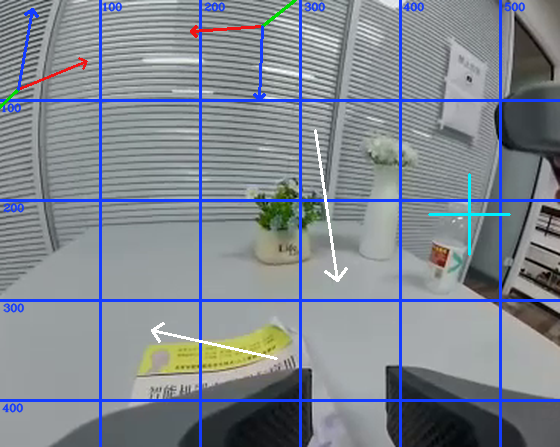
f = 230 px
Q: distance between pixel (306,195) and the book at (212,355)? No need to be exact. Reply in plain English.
distance from pixel (306,195) to the book at (212,355) is roughly 37cm
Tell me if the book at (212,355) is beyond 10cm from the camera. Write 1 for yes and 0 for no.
1
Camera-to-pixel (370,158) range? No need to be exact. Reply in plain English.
The scene depth at pixel (370,158) is 53cm.
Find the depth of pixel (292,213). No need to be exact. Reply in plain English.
The z-distance from the camera to pixel (292,213) is 47cm.
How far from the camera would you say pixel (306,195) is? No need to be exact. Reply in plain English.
Along the camera's viewing axis, pixel (306,195) is 51cm out.
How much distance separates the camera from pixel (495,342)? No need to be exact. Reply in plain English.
Looking through the camera, pixel (495,342) is about 21cm away.
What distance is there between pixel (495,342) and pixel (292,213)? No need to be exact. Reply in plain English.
The distance from pixel (495,342) to pixel (292,213) is 43cm.
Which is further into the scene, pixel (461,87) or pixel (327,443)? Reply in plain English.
Of pixel (461,87) and pixel (327,443), the camera is farther from pixel (461,87).
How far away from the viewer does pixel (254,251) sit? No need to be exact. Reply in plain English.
The camera is separated from pixel (254,251) by 59cm.
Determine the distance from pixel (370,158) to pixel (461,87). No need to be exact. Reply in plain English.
The segment joining pixel (370,158) and pixel (461,87) has a length of 99cm.
